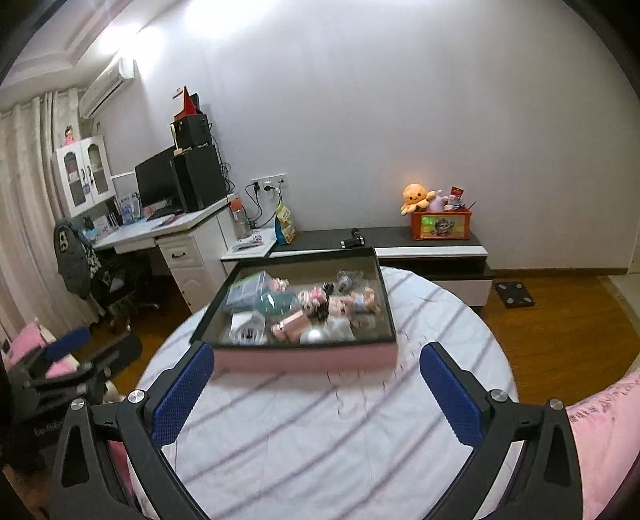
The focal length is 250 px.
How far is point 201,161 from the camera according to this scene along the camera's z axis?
1229mm

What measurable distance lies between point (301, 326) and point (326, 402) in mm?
109

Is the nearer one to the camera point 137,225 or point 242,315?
point 242,315

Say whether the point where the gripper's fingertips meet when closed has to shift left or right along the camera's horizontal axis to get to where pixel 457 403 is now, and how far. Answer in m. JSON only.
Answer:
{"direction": "right", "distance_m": 0.050}

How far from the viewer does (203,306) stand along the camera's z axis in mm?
1420

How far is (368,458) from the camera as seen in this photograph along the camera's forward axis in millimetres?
193

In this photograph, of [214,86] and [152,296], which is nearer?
[214,86]

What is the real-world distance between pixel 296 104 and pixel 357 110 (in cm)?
35.0

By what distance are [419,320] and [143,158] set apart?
2239 mm

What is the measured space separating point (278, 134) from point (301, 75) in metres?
0.397

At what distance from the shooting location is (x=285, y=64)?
1.034 meters

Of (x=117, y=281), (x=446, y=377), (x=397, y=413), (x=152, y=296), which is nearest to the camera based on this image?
(x=446, y=377)

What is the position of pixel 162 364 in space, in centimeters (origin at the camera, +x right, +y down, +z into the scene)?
(-25.9, 15.2, 34.0)

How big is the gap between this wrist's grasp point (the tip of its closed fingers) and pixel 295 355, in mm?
166

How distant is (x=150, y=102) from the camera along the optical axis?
4.077 ft

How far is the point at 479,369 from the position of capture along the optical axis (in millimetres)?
245

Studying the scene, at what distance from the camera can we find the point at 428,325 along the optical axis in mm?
334

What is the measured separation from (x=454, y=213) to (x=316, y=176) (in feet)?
2.658

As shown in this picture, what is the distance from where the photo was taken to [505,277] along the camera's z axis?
1397mm

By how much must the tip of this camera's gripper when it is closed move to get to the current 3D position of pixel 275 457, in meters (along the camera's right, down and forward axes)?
(-0.043, 0.157, 0.078)

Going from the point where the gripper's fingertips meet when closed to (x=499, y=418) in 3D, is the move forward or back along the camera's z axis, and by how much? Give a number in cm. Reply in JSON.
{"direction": "back", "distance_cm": 7.9}

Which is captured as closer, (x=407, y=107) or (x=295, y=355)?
(x=295, y=355)

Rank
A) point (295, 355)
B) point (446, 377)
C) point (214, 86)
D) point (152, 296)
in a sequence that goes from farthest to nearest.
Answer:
point (152, 296) → point (214, 86) → point (295, 355) → point (446, 377)

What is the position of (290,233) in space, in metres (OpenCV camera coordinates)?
(-0.149, -0.247, 1.484)

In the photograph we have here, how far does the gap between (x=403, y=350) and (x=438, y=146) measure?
1294 millimetres

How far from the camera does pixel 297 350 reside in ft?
0.910

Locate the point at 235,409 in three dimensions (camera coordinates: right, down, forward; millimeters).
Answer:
(-100, 169, 266)
